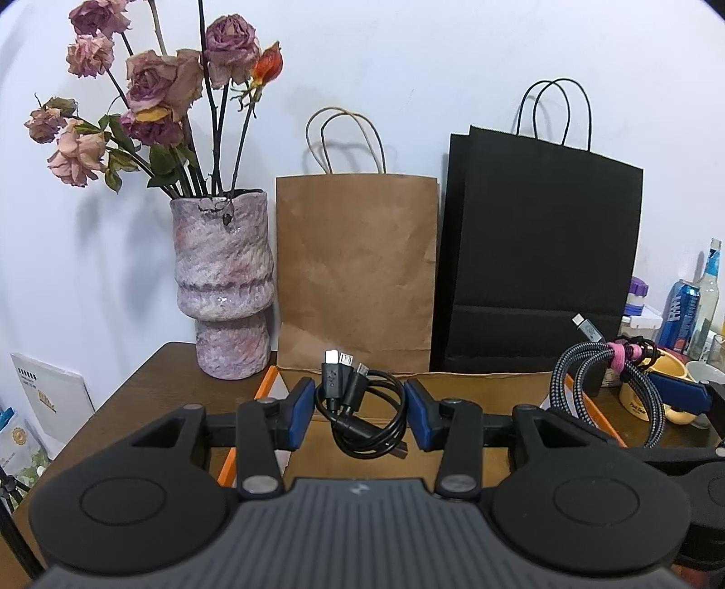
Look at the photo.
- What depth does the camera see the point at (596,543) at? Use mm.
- By my estimate, the point at (596,543) is 34 mm from the camera.
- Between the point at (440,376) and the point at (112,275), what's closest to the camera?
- The point at (440,376) and the point at (112,275) differ in depth, and the closer of them is the point at (440,376).
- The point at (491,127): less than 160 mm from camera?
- nope
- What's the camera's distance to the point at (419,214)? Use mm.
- Along the camera's viewing axis, the point at (419,214) is 396 mm out.
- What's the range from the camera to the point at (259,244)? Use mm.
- The point at (259,244) is at a depth of 394 mm.
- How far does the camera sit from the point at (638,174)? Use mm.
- By my estimate, the point at (638,174) is 297 mm from the camera.
